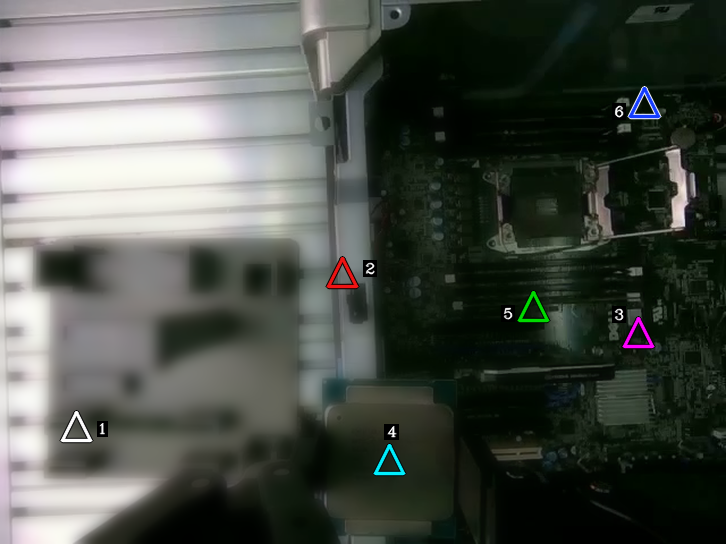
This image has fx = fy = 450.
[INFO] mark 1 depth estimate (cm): 37.0
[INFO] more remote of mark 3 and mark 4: mark 3
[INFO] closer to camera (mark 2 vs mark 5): mark 2
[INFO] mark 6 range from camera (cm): 36.8
